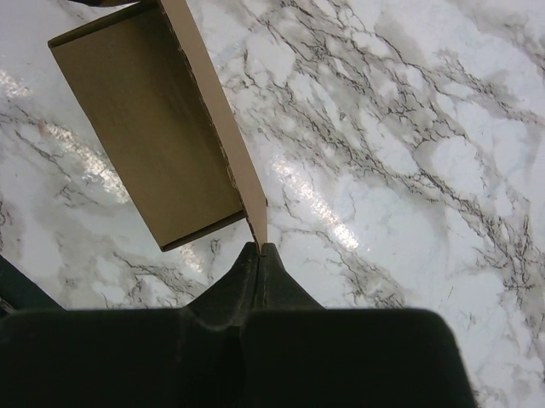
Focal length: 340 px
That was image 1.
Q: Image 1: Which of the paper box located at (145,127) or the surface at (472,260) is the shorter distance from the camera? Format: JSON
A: {"result": "paper box located at (145,127)"}
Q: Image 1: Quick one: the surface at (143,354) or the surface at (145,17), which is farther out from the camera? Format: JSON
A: {"result": "surface at (145,17)"}
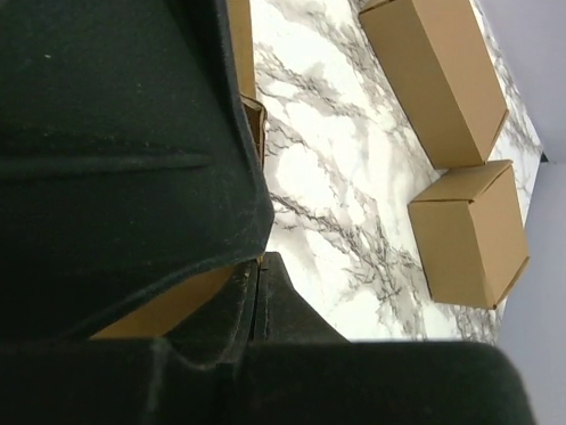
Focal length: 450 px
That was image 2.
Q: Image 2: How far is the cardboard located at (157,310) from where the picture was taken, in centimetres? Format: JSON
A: {"result_cm": 19.4}
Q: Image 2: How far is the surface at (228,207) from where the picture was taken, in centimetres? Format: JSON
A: {"result_cm": 9.3}
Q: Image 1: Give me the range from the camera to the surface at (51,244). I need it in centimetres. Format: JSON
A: {"result_cm": 25.8}
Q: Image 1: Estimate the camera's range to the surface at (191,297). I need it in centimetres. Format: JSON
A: {"result_cm": 28.3}
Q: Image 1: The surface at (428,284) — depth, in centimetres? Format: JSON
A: {"result_cm": 31.9}
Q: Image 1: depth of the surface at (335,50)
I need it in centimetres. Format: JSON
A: {"result_cm": 27.0}
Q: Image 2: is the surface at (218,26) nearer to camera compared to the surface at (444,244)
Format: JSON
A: {"result": true}
